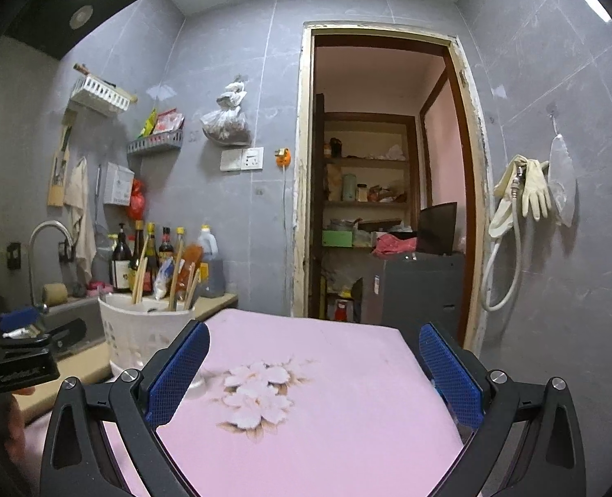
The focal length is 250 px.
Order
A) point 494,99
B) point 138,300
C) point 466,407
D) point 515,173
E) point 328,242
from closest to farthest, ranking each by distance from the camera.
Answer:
point 466,407, point 138,300, point 515,173, point 494,99, point 328,242

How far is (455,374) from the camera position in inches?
2.80

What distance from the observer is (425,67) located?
1453mm

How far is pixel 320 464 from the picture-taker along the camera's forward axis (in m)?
0.184

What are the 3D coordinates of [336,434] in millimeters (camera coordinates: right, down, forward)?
(35, 214, 232)

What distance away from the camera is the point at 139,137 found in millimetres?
837

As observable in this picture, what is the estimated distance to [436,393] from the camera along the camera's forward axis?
28.7cm

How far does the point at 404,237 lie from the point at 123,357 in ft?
6.385

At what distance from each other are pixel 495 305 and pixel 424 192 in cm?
136.9

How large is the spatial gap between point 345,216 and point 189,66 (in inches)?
65.66

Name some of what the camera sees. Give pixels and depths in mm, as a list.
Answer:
- caddy (137, 332): 269 mm
- doorway (388, 180): 2120 mm

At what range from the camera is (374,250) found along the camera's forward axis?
1923 mm

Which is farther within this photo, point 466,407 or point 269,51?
point 269,51

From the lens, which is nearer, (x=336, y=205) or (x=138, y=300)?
(x=138, y=300)

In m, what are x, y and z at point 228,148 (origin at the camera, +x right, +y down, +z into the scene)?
(-0.300, -0.386, 0.891)

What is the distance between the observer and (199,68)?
913 millimetres

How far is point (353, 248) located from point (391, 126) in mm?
1185

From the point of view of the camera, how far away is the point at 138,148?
2.757 feet
